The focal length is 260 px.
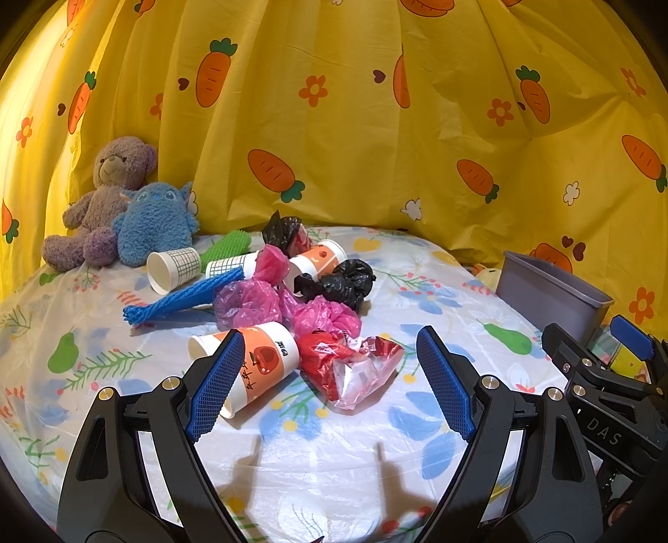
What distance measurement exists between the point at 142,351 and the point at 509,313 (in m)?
0.525

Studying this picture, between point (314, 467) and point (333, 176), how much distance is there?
1.822 ft

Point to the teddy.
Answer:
(104, 201)

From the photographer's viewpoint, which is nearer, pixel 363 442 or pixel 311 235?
pixel 363 442

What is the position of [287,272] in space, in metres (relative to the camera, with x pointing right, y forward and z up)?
(-0.052, 0.299, -0.007)

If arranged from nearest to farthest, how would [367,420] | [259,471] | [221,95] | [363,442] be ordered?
1. [259,471]
2. [363,442]
3. [367,420]
4. [221,95]

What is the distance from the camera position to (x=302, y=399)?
202mm

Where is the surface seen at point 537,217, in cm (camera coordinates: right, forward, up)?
(59.9, 54.7, 14.0)

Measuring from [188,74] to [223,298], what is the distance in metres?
0.513

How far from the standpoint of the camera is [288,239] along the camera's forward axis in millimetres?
391

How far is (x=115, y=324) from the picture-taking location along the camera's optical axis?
24.5 cm

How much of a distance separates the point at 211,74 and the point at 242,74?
117mm

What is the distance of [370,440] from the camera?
16.8 cm

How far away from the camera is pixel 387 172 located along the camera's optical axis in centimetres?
52.5

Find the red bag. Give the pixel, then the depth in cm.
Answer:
(346, 368), 20.7 cm

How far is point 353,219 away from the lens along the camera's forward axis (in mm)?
621

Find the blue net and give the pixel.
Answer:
(179, 299)

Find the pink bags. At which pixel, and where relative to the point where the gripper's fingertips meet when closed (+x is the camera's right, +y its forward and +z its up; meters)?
(250, 299), offset (-0.088, 0.139, -0.002)

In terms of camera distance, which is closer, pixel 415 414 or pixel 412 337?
pixel 415 414

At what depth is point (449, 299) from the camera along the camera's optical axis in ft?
1.261

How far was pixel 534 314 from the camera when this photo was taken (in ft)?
1.045

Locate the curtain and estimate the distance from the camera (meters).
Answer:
(375, 125), 0.476 meters

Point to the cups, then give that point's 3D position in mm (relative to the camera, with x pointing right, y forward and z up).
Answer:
[266, 359], at (-50, 187, -74)
